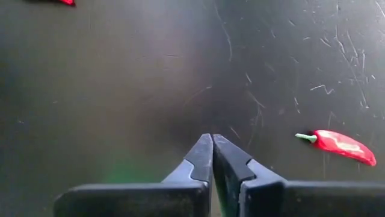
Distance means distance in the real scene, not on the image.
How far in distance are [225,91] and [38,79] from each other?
0.15 m

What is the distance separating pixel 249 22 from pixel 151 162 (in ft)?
0.44

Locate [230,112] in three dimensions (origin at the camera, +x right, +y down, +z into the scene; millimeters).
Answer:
(27, 3, 154)

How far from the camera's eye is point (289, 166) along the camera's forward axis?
15.4 centimetres

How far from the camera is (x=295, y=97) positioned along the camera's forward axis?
0.15 m

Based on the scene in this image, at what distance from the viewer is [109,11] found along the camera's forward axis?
0.15 metres

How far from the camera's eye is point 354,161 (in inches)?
6.05

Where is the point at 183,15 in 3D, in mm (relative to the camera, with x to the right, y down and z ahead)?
(-10, -73, 154)

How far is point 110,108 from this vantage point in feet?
0.51

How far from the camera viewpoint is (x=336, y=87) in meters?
0.15

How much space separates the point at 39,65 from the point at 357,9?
0.845 ft

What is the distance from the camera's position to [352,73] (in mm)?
154

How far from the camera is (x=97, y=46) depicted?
0.15m

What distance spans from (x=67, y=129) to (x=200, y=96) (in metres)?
0.11
